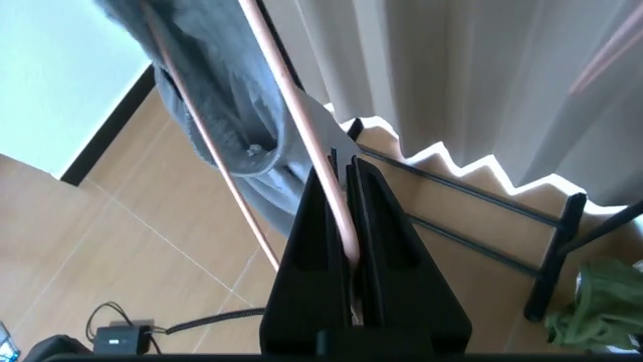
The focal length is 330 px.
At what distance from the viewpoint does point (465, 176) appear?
108.0cm

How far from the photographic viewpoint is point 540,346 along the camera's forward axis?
2.810ft

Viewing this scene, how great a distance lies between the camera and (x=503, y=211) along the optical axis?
1005 millimetres

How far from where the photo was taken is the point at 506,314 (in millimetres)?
896

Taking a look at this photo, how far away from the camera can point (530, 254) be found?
0.939m
